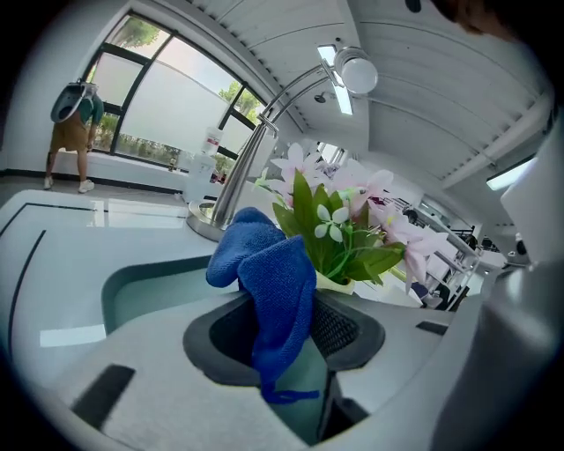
[request] In this picture, how far from the camera is the blue cloth at (270, 283)?
[reply] ~80mm.
[request] Work out how far pixel (329, 221) is from the camera's viewpoint.
[reply] ~111mm.
[request] What's the camera depth reading for pixel (248, 188)?
[reply] ~889mm.
[request] What's the camera depth reading for pixel (242, 232)?
[reply] ~99mm.
